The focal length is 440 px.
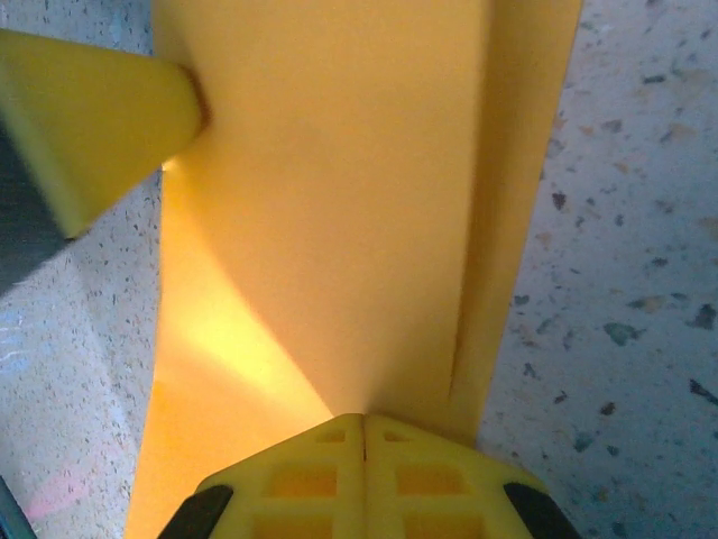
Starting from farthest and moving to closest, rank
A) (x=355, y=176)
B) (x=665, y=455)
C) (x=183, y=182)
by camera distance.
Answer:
(x=183, y=182)
(x=355, y=176)
(x=665, y=455)

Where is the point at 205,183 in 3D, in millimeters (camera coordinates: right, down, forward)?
(-38, -22, 108)

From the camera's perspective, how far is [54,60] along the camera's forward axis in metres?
0.072

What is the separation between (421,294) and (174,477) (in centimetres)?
12.0

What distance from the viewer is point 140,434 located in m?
0.166

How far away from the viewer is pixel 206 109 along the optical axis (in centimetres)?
10.2

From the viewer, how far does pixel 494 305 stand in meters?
0.073

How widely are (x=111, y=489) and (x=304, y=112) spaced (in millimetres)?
190

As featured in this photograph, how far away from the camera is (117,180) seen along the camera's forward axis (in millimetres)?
81

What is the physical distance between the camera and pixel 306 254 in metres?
0.093

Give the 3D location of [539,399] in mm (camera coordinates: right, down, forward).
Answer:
(29, 20, 71)

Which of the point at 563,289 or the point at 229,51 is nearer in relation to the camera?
the point at 563,289

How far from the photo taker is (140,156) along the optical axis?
0.085 m

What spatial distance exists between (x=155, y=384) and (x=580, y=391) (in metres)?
0.132

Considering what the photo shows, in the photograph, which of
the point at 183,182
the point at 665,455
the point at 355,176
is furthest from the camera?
the point at 183,182

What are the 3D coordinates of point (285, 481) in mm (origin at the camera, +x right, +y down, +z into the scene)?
(-12, 34, 71)

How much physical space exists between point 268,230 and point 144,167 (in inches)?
1.09

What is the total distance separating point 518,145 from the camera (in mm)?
67

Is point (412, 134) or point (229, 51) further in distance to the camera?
point (229, 51)

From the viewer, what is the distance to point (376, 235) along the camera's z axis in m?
0.082

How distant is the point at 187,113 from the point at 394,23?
48 mm

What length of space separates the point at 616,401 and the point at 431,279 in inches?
1.33

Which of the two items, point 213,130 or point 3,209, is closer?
point 3,209
